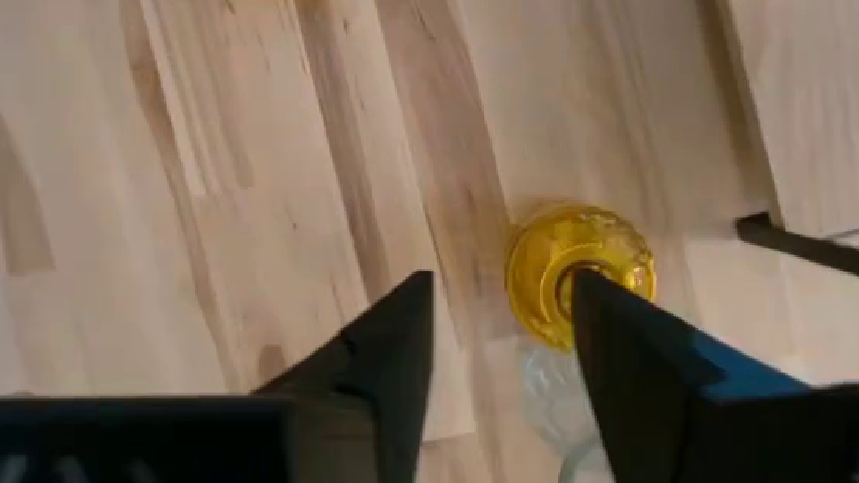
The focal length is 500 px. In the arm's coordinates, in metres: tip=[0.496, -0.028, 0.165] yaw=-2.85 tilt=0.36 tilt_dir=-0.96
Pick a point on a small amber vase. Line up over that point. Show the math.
Small amber vase: at (576, 236)
Where the gripper would land: (512, 233)
Offset right in the picture ≈ 0.025 m
Offset up in the picture ≈ 0.006 m
Picture right, in the arm's axes = (cos(yaw), sin(yaw)) = (cos(-2.85), sin(-2.85)) = (-0.958, -0.287)
Picture up, in the arm's axes = (-sin(yaw), cos(yaw)) = (0.287, -0.958)
Move = offset right * picture right + offset up * picture up = 0.025 * (-0.958, -0.287) + 0.006 * (0.287, -0.958) = (-0.022, -0.013) m
New position = tip + move = (0.496, -0.028) + (-0.022, -0.013) = (0.474, -0.041) m
Distance to move = sqrt((-0.022)^2 + (-0.013)^2) = 0.026 m
Already lined up (within 0.02 m)? 0.026 >= 0.02, so no
